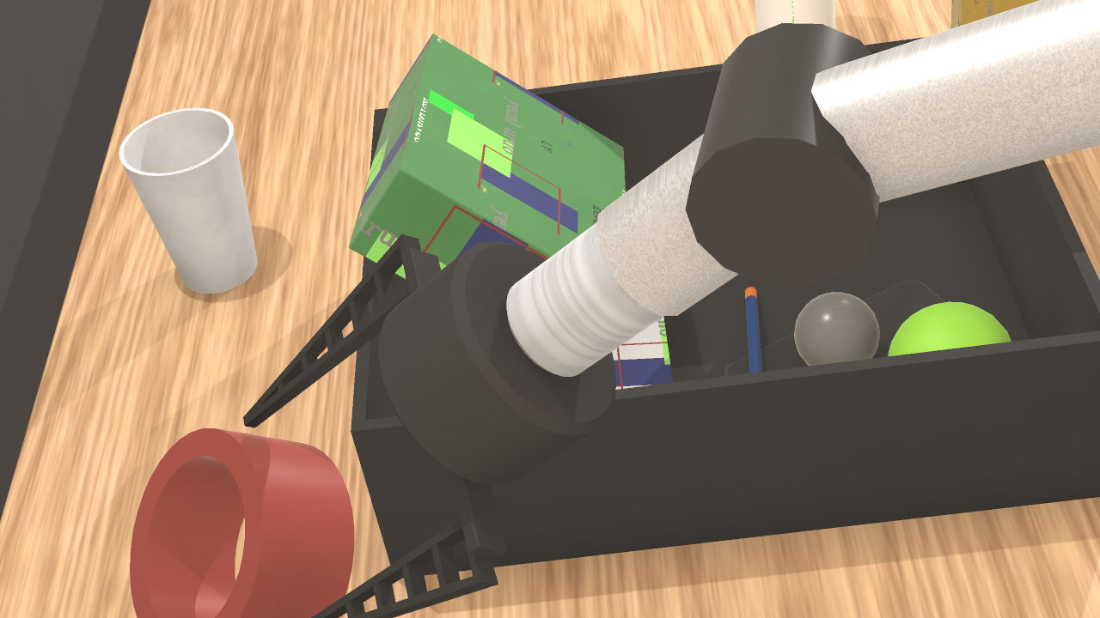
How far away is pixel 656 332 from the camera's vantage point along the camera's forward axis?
0.98m

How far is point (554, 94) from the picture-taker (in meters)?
1.06

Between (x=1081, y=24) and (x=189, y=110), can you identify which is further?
(x=189, y=110)

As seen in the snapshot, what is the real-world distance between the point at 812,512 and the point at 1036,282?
202mm

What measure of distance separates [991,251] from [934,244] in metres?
0.04

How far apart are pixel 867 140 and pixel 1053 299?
0.48 meters

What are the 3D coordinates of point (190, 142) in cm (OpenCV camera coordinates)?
(-25.0, -11.6, 113.3)

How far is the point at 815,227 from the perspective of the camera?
0.52 metres

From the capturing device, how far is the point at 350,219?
119.0cm

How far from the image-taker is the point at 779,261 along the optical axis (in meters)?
0.53

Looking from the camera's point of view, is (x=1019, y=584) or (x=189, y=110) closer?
(x=1019, y=584)

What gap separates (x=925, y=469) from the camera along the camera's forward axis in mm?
885

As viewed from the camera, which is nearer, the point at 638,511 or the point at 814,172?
the point at 814,172

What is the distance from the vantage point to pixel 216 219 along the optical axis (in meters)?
1.10

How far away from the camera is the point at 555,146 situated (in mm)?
1003

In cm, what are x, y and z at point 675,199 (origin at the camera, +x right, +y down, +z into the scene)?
(4.2, -3.6, 54.1)

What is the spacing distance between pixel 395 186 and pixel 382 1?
60.4 centimetres
